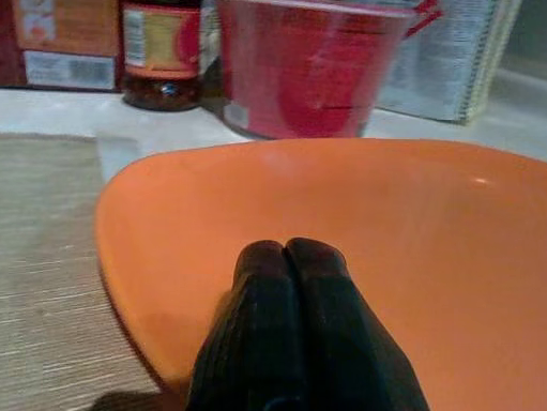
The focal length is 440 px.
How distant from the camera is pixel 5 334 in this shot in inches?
4.44

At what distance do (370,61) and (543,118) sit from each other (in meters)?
0.240

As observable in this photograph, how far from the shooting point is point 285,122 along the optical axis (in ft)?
0.905

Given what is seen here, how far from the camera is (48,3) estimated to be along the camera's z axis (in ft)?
0.997

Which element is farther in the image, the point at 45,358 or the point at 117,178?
the point at 117,178

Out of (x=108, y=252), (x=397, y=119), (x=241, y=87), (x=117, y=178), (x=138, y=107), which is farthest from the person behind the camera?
(x=397, y=119)

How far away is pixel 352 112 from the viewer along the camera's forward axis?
0.929 feet

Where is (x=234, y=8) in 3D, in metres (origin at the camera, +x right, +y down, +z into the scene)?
(-0.022, -0.114, 0.253)

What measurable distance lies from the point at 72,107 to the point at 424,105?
11.27 inches

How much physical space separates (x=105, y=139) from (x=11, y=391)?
17.7 centimetres

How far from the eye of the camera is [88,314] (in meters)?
0.123

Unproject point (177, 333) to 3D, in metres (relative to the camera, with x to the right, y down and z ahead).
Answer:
(-0.028, 0.037, 0.122)

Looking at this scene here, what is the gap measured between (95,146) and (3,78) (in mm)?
147

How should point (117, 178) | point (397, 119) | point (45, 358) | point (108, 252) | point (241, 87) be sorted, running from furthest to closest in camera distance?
point (397, 119)
point (241, 87)
point (117, 178)
point (108, 252)
point (45, 358)

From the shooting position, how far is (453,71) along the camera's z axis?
36.1 cm

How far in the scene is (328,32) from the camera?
0.804 feet

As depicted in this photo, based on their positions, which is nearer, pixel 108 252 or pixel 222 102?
pixel 108 252

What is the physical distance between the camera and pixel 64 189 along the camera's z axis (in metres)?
0.189

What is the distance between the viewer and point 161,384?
11.0 centimetres

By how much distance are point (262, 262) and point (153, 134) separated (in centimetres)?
21.3

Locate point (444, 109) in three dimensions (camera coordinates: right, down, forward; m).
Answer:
(0.146, -0.081, 0.379)

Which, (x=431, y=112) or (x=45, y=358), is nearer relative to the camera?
(x=45, y=358)

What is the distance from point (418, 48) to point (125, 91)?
0.778 ft
